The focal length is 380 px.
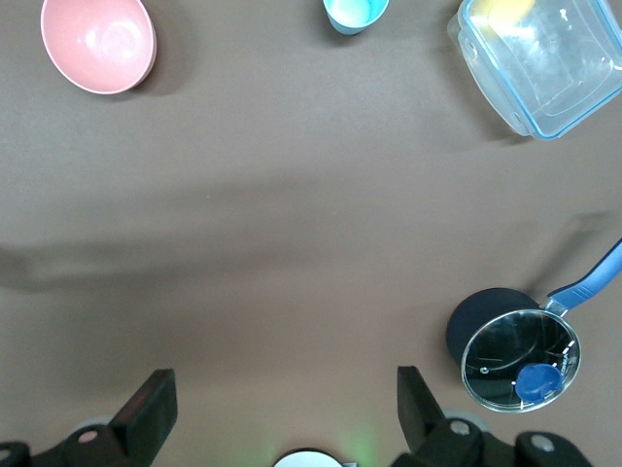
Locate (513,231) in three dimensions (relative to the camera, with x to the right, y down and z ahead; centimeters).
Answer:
(30.4, -0.6, 56.8)

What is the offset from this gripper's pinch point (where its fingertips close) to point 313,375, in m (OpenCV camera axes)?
(0.011, 0.180, 0.478)

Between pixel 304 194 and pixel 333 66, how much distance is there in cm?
17.9

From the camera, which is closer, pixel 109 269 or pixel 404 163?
pixel 404 163

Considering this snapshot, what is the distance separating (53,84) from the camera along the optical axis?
1.698 ft

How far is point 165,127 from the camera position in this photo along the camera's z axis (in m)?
0.532

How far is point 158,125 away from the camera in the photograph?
53.1 cm

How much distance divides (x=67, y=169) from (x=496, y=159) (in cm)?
62.6

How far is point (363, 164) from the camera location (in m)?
0.544

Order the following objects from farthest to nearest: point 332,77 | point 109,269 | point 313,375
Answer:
point 313,375 → point 109,269 → point 332,77

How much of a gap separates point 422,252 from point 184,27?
1.517 ft

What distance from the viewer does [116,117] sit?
20.80 inches

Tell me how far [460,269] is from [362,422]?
325 millimetres

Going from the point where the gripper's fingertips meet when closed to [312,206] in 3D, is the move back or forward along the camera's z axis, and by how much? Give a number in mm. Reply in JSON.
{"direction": "forward", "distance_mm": 398}

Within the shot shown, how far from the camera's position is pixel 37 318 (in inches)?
24.29

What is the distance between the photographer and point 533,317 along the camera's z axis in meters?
0.550

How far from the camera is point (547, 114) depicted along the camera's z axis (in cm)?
46.9

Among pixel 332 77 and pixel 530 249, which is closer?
pixel 332 77

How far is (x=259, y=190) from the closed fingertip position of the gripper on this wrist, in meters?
0.417

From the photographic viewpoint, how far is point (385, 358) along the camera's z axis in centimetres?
63.2

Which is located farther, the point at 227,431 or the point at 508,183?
the point at 227,431

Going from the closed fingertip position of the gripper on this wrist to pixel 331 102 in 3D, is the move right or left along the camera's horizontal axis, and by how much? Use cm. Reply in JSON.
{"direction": "right", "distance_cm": 3.6}

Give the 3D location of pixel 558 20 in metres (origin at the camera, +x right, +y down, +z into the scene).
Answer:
(0.291, -0.254, 0.443)

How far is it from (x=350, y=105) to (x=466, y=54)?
15.6cm

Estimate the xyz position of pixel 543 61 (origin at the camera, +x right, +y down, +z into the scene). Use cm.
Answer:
(28.1, -21.1, 45.5)

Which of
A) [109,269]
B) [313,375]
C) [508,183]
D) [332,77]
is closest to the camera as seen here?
[332,77]

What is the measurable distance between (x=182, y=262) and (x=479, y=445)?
1.804 ft
